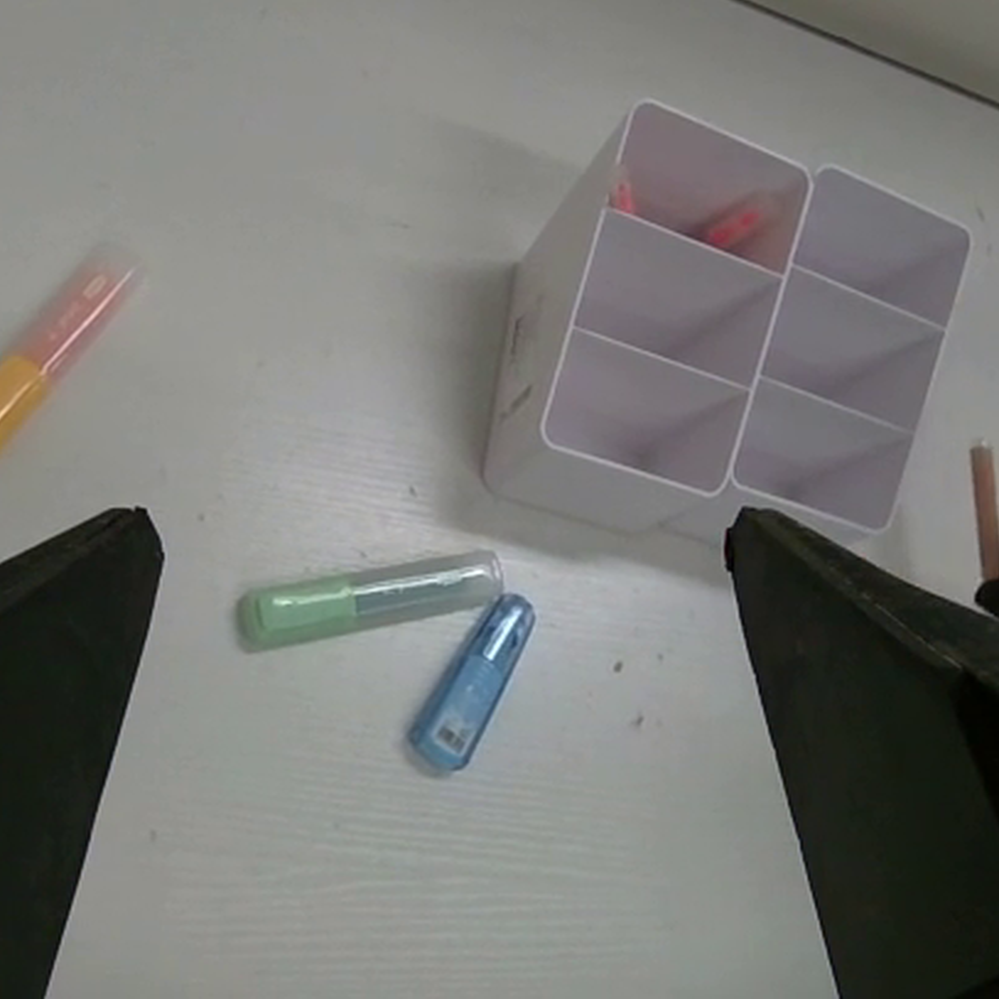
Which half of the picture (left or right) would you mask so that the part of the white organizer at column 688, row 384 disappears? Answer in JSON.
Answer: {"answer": "right"}
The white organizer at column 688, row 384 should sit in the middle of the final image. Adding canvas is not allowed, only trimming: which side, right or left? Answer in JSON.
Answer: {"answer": "left"}
